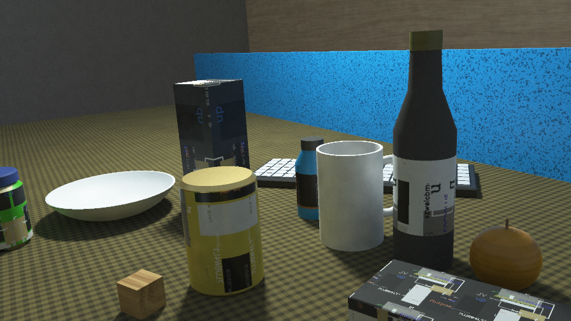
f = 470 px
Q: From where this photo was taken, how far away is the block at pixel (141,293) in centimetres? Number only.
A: 41.1
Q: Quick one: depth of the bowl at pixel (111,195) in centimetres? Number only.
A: 74.7
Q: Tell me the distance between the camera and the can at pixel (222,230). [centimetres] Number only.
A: 42.2
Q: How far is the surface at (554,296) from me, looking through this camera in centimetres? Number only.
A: 41.2
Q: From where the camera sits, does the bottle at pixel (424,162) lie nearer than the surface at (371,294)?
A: no
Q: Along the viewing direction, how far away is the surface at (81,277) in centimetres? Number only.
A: 49.9
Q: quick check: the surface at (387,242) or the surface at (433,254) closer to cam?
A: surface at (433,254)
